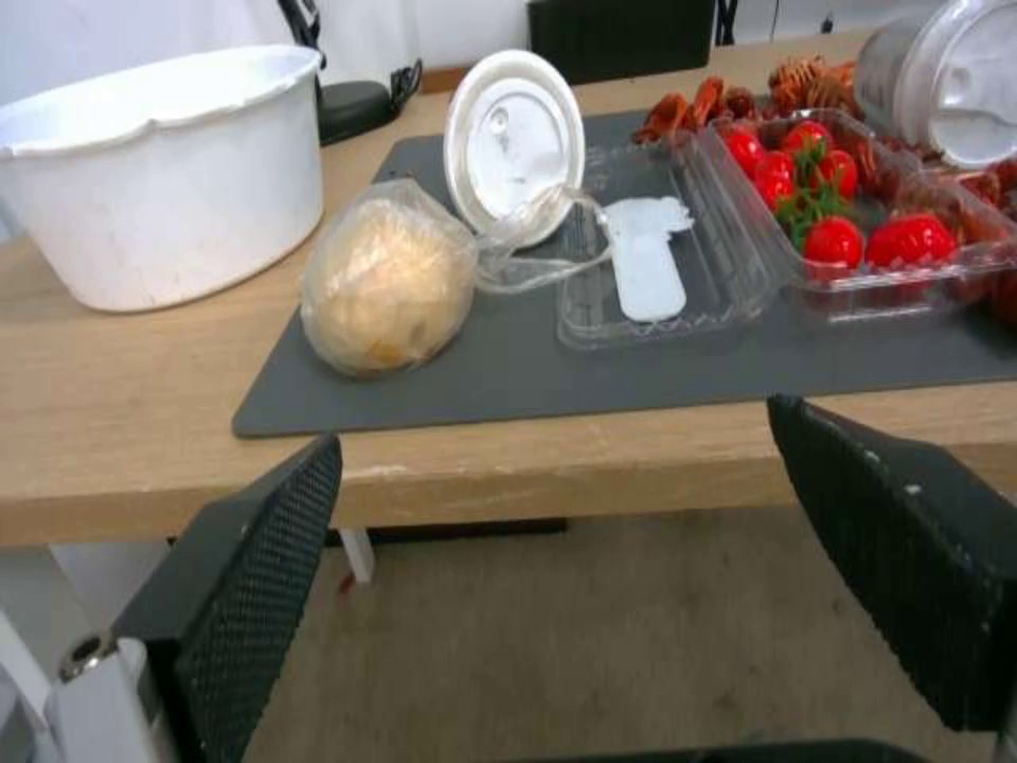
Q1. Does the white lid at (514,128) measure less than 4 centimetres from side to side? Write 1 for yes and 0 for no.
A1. 0

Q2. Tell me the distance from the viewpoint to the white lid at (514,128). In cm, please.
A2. About 31.6 centimetres from the camera.

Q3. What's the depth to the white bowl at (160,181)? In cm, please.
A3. 30.7 centimetres from the camera.

